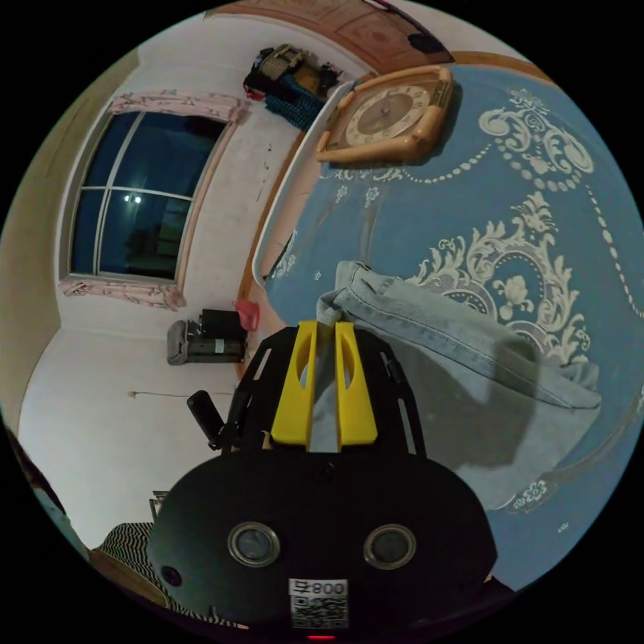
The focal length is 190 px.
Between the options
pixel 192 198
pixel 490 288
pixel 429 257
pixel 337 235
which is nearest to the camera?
pixel 490 288

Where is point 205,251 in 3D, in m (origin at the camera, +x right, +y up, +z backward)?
(-1.799, 1.205, -2.404)

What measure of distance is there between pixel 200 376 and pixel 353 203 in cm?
298.4

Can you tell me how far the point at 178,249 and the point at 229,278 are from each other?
99.3cm

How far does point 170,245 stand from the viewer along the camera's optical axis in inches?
85.90

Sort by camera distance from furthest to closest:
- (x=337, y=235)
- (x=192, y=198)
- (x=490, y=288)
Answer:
(x=192, y=198), (x=337, y=235), (x=490, y=288)

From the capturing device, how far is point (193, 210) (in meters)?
2.017

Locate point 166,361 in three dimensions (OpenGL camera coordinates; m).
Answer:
(-2.494, -0.501, -2.361)

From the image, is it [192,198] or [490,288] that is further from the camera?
[192,198]

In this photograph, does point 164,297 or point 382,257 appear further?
point 164,297

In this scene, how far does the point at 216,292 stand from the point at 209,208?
1.363m

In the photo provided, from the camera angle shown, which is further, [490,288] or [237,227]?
[237,227]

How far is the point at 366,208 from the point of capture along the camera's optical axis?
36.7 cm

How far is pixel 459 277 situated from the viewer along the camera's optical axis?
0.227 m

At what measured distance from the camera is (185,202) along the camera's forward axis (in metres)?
1.966

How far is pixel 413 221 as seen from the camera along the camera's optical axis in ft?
0.933

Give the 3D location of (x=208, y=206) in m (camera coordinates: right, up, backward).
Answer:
(-1.650, 1.763, -2.061)

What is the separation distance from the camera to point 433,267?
0.259 m

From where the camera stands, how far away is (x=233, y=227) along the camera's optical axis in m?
2.407

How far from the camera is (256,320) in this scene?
257.3cm

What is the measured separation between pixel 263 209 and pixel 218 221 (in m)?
0.717

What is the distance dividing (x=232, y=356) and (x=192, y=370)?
0.685 meters

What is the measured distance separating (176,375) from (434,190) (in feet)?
10.683
